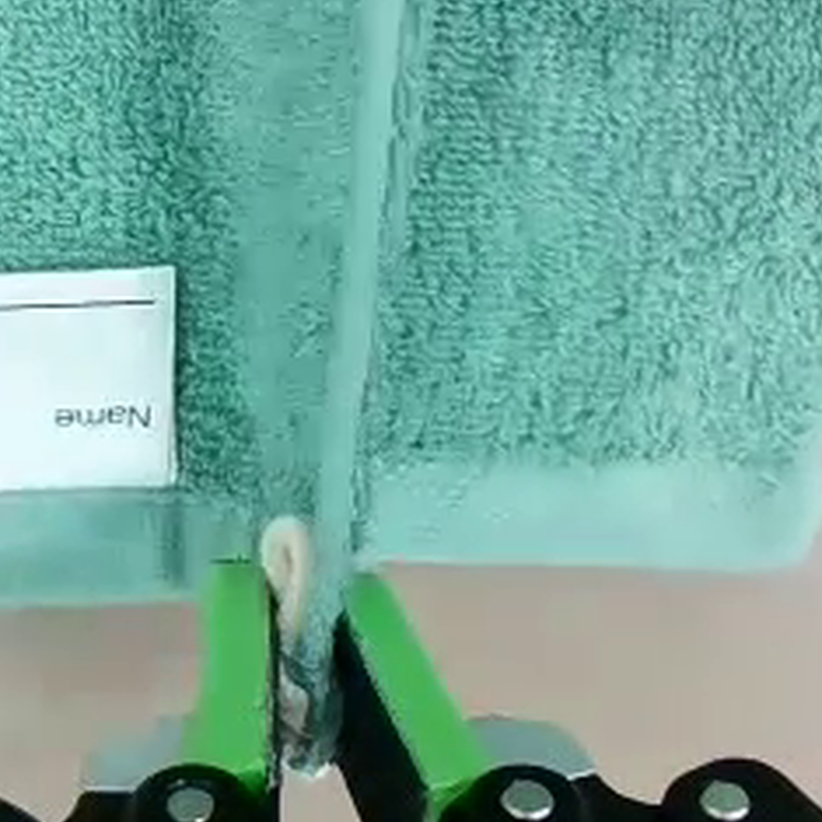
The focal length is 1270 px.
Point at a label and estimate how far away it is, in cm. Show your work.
Location: (50, 379)
Opposite edges: (46, 274), (54, 488)
Apparent size = sqrt((54 - 46)^2 + (488 - 274)^2) = 214 px
Physical size ≈ 2.9 cm
Depth = focal length * physical size / apparent size = 1270 * 2.9 / 214 = 17.2 cm
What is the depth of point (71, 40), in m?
0.147
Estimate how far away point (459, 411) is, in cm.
17.3
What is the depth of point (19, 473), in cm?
16.4
